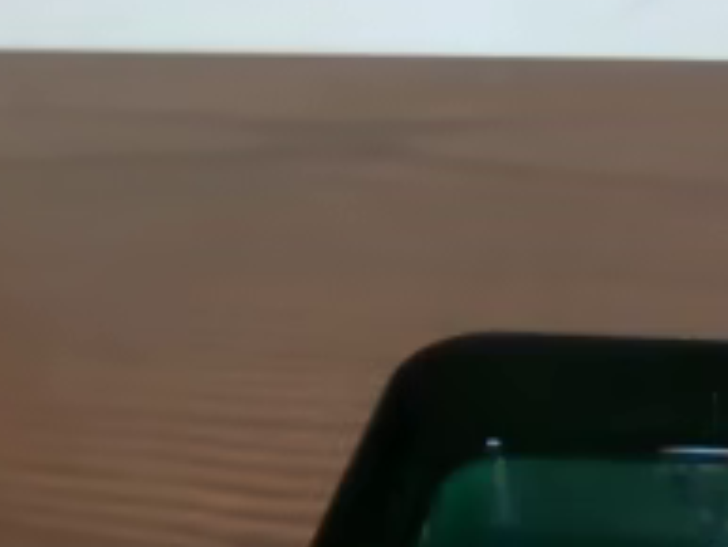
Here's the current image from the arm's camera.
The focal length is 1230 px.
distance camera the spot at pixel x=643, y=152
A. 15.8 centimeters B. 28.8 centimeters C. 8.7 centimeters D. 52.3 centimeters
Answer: D
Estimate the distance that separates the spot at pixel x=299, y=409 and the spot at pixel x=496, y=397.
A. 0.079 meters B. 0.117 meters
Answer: A
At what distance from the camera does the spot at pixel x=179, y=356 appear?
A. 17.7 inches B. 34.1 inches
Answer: A
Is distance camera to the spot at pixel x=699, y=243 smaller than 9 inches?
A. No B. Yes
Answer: A
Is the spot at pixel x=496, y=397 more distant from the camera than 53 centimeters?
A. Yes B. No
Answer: B
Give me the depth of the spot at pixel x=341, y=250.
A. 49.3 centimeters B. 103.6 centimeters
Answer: A
